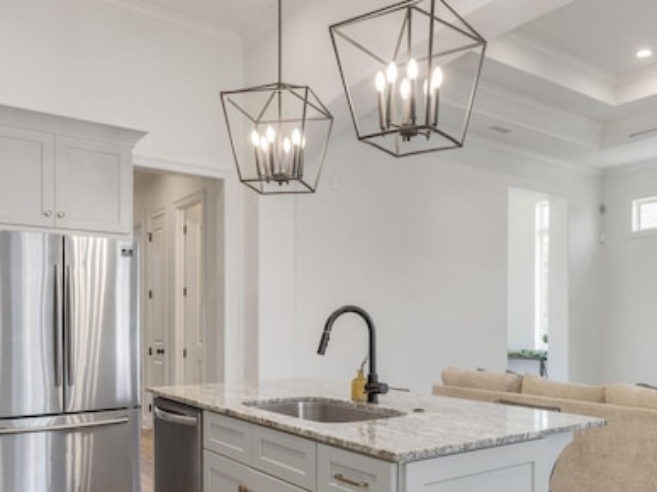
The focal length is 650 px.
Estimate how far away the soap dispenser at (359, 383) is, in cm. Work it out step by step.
Edges: (364, 359), (363, 402)
Actual size: about 18.5 cm
Size in the image = sqrt((364 - 363)^2 + (402 - 359)^2) = 43 px
Depth = focal length * actual size / size in the image = 650 * 18.5 / 43 = 279.7 cm
